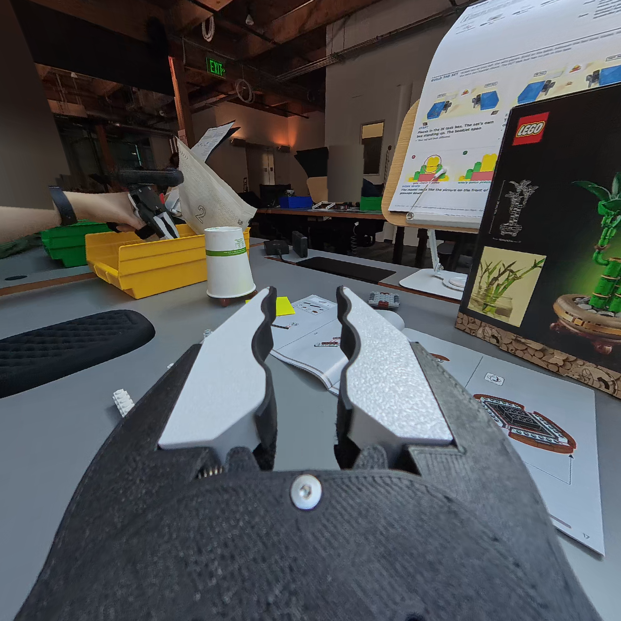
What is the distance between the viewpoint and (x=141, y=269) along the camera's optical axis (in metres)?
0.474

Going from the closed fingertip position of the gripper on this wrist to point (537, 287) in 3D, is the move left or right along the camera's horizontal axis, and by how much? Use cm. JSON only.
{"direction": "right", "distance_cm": 25.0}

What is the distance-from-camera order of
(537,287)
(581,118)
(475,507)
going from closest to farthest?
(475,507)
(581,118)
(537,287)

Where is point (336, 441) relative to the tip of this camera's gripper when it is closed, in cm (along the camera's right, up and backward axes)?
(2.3, -12.0, -6.0)

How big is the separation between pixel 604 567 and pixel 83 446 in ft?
1.149

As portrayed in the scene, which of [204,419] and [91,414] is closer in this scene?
[204,419]

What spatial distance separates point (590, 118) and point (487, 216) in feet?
0.349

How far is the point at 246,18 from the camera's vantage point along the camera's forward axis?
4057 mm

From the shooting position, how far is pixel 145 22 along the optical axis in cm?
386.3

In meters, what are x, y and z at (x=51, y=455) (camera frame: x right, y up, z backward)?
(-0.203, -0.114, -0.204)

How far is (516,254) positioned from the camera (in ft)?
0.972

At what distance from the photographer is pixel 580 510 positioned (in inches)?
6.47

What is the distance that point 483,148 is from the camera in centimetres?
41.1

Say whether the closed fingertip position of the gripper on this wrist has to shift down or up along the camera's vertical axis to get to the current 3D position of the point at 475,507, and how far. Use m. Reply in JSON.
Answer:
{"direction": "down", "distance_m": 0.052}

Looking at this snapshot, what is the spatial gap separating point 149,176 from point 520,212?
601 mm

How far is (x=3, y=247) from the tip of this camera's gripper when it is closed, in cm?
111.8

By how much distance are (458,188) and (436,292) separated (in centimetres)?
18.1

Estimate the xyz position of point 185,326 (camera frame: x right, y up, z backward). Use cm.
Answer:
(-18.9, -2.4, -39.4)

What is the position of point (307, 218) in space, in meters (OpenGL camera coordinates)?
(-0.032, 0.861, -2.446)

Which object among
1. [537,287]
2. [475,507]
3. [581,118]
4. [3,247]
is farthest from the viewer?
[3,247]

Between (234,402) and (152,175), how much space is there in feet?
1.929

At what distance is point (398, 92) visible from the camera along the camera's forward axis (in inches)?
160.44

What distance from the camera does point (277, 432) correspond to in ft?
0.724

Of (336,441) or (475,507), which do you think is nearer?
(475,507)

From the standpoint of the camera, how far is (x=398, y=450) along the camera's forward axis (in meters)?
0.063

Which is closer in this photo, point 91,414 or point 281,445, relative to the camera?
point 281,445
